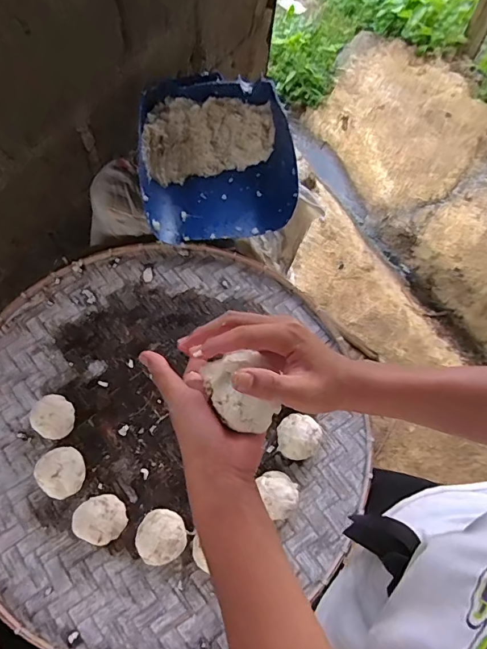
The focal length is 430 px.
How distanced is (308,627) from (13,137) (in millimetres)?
791

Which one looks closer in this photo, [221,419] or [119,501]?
[221,419]

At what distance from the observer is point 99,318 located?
2.599 feet

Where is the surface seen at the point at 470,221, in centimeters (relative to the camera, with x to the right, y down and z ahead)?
(79.8, -35.3, 164.4)

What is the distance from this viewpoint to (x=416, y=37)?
1.85m

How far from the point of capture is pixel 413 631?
0.29m

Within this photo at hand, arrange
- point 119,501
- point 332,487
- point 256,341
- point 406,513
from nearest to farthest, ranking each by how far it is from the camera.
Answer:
point 256,341
point 406,513
point 119,501
point 332,487

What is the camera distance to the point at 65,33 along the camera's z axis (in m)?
0.69

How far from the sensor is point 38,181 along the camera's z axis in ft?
2.67

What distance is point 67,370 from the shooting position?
2.490 ft

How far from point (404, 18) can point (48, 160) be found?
1.68 meters

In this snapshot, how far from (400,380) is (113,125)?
773mm

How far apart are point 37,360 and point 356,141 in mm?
1537

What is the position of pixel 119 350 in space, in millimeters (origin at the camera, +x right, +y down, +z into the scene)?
(-228, 50, 770)

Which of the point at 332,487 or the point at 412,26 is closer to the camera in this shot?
the point at 332,487

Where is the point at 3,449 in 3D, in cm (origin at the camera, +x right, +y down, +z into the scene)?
(-41.0, 21.5, 69.2)

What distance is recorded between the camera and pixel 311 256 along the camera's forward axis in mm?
1577

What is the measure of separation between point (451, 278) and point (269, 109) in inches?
39.18

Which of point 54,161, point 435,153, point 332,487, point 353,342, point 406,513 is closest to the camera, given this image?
point 406,513

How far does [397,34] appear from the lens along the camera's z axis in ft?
6.16

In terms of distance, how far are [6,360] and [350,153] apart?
154.7 cm

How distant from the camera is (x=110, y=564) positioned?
63.0cm
